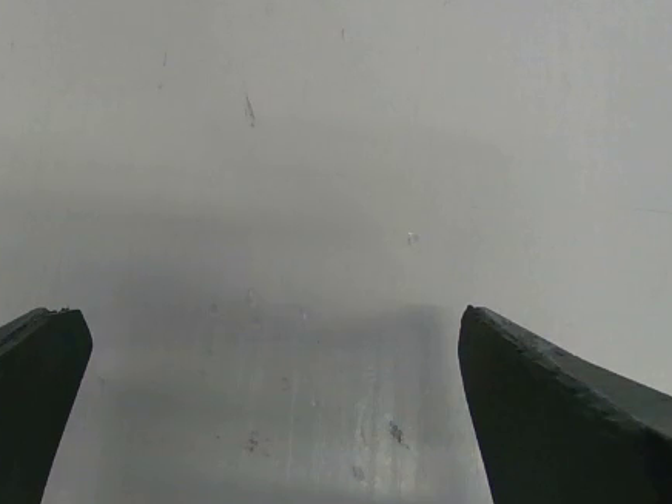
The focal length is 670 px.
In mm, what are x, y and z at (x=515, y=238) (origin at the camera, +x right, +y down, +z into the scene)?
(51, -4, 198)

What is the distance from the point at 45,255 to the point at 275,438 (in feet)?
0.273

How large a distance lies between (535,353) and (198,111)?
13.0 centimetres

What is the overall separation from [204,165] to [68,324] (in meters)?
0.071

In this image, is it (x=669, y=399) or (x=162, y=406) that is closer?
(x=669, y=399)

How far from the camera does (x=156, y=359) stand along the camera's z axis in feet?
0.577

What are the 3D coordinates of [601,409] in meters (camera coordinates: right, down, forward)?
(0.035, 0.021, 0.093)

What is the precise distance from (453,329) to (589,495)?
0.092 m

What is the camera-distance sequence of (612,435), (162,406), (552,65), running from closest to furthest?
(612,435), (162,406), (552,65)

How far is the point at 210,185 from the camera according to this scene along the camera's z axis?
195 mm

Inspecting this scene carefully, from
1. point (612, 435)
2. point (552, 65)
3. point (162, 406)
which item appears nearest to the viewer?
point (612, 435)

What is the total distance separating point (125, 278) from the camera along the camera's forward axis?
18.4 cm

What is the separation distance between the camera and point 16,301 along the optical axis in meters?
0.177

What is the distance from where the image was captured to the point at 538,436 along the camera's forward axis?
0.365 feet

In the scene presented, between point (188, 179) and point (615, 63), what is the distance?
13.9 centimetres

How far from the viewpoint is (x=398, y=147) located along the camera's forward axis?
20.4cm

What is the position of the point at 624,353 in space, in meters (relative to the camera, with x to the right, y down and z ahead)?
(0.078, 0.028, 0.190)

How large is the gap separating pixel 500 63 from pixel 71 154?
0.136m

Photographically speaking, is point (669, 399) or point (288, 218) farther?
point (288, 218)

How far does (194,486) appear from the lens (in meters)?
0.168

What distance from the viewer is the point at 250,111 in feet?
0.669

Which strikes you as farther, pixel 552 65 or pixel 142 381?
pixel 552 65

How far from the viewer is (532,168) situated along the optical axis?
20.5 centimetres
